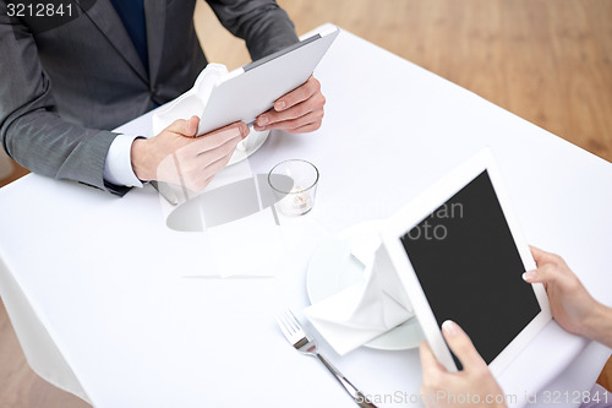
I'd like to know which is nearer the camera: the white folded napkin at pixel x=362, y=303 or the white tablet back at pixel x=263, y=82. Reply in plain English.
Of the white folded napkin at pixel x=362, y=303 and the white tablet back at pixel x=263, y=82, the camera is closer to the white folded napkin.
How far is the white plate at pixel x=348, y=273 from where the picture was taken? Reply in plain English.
The estimated depth of the white plate at pixel x=348, y=273 from the camera is 104.0 cm.
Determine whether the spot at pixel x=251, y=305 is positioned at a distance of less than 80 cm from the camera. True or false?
false
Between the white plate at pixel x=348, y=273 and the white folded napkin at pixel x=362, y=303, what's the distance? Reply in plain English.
Taking depth into account, the white plate at pixel x=348, y=273 and the white folded napkin at pixel x=362, y=303 are 11.1 cm apart.
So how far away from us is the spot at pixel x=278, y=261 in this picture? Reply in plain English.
The spot at pixel x=278, y=261 lies at roughly 107.7 cm from the camera.
